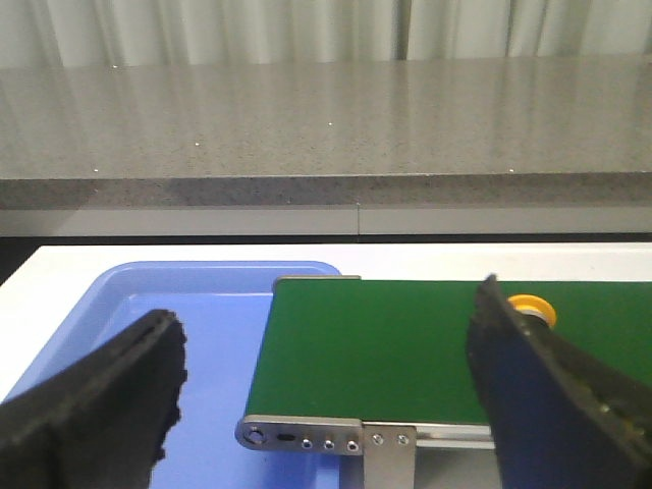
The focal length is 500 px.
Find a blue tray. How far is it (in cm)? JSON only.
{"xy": [220, 300], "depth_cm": 52.9}
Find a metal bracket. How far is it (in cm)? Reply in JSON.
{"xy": [390, 443], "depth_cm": 33.0}
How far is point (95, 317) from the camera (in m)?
0.489
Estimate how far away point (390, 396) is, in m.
0.337
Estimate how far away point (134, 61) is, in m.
1.065
